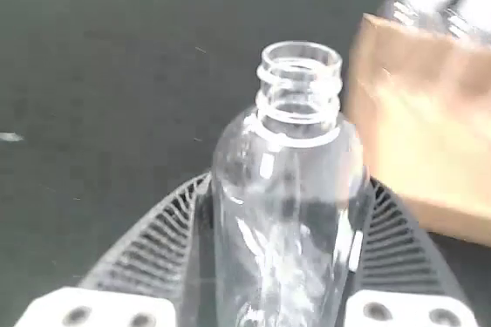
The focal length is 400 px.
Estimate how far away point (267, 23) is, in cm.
39.2
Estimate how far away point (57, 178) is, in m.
0.300
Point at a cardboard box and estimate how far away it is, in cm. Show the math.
Position in the image: (453, 151)
Opposite edges: (434, 231), (481, 46)
Size in the image = sqrt((481 - 434)^2 + (231 - 46)^2) = 191 px
True size ≈ 15.9 cm
Depth = focal length * true size / size in the image = 400 * 15.9 / 191 = 33.3 cm
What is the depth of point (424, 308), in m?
0.074
